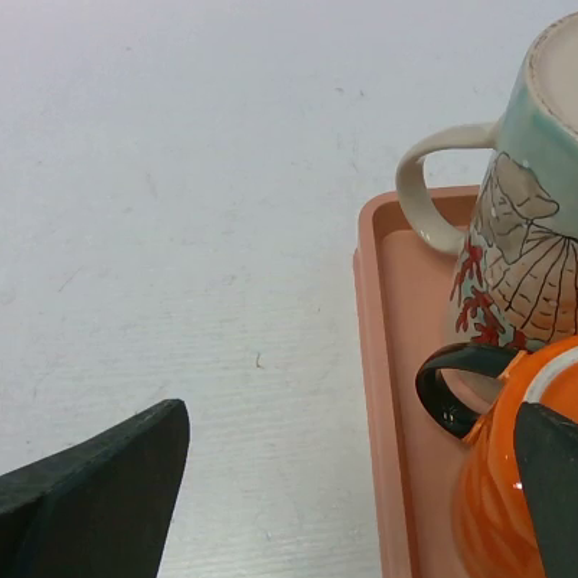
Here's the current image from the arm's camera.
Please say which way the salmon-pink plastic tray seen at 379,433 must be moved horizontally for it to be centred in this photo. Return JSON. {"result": "left"}
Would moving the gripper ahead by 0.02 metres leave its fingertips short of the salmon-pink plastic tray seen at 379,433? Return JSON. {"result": true}
